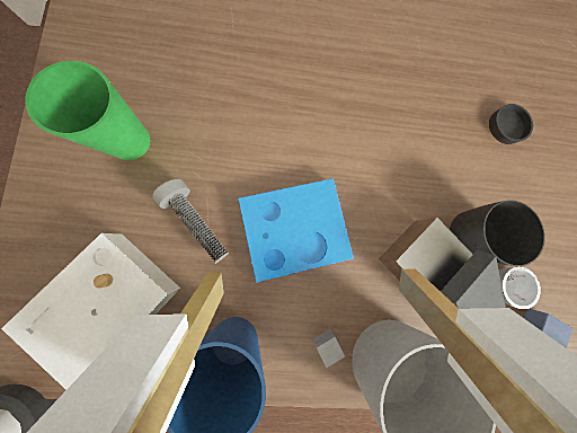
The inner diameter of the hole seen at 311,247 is 1.5 inches.
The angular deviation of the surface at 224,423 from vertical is 7°.
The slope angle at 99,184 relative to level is 0°.
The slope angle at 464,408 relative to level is 86°.
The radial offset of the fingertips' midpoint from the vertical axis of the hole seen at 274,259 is 0.6 inches.
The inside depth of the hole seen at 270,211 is 0.2 inches.
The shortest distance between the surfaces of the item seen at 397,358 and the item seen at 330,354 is 0.7 inches.
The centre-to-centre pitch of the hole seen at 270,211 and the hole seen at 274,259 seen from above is 2.3 inches.
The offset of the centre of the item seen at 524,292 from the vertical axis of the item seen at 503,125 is 9.1 inches.
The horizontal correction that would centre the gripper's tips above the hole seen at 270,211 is 2.4 inches.
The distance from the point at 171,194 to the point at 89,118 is 5.0 inches.
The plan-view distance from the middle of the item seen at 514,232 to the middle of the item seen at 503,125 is 6.9 inches.
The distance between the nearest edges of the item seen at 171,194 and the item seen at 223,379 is 2.6 inches.
